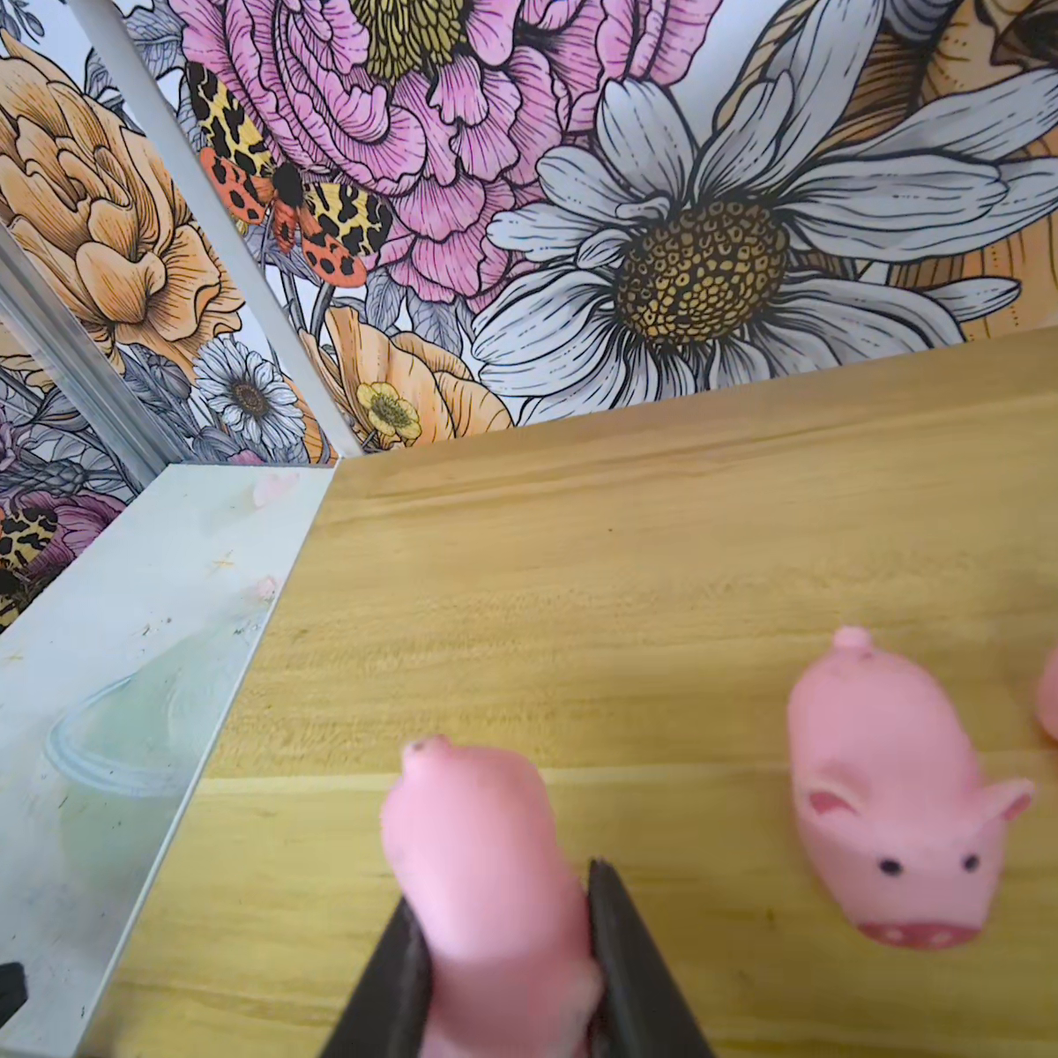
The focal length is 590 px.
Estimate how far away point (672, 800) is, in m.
0.130
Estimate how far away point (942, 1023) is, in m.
0.096
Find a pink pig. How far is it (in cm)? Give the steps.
Location: (490, 887)
Endpoints: (415, 913), (581, 884)
Size in pixels = √((581 − 415)² + (913 − 884)²) = 169 px
Real size ≈ 2.3 cm
Depth = focal length × real size ÷ size in pixels = 590 × 2.3 ÷ 169 = 8.0 cm
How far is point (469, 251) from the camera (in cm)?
40.3
